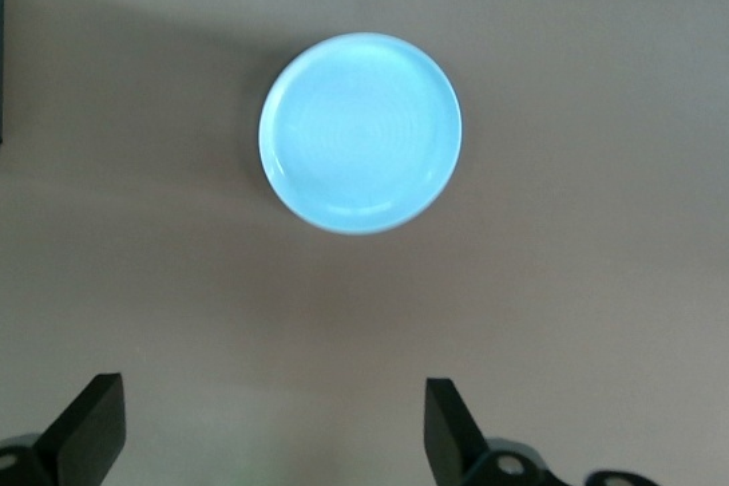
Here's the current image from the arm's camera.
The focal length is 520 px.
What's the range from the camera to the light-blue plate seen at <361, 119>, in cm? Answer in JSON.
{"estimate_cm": 48.1}

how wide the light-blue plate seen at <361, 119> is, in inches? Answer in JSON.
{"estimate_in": 7.2}

